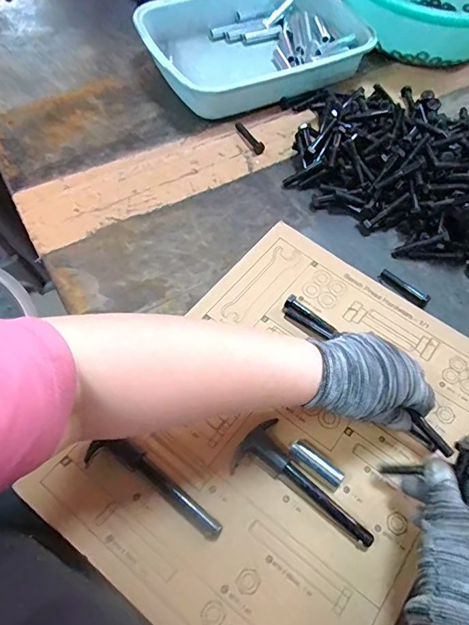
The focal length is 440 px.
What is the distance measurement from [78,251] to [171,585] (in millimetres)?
357

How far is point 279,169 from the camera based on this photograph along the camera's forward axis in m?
0.59

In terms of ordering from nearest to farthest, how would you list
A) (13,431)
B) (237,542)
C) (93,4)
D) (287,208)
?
(13,431) → (237,542) → (287,208) → (93,4)

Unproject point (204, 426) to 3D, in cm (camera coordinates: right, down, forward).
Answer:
(-2.7, 10.3, 39.3)

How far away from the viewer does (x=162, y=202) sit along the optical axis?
0.55 metres

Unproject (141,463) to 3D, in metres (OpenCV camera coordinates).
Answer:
(-0.079, 0.129, 0.371)

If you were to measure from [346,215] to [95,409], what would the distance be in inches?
15.71

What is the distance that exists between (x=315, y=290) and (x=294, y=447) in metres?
0.18

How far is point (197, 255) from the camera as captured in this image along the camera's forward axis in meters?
0.51

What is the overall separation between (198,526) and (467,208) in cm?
41.4

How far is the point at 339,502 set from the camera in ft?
1.19

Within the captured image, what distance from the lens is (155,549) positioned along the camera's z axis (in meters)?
0.34

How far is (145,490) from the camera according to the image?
0.37 m

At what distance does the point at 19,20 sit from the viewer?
0.78 m

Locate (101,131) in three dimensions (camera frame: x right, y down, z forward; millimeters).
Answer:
(-183, -250, 622)

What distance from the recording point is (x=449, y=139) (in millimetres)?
527

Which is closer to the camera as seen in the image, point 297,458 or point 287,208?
point 297,458

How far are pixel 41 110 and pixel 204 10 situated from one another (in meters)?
0.31

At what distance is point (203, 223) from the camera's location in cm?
53.3

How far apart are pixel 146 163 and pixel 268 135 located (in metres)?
0.17

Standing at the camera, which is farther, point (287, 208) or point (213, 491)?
point (287, 208)

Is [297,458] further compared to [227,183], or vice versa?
[227,183]

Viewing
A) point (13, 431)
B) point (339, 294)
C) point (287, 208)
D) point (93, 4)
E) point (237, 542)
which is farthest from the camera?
point (93, 4)
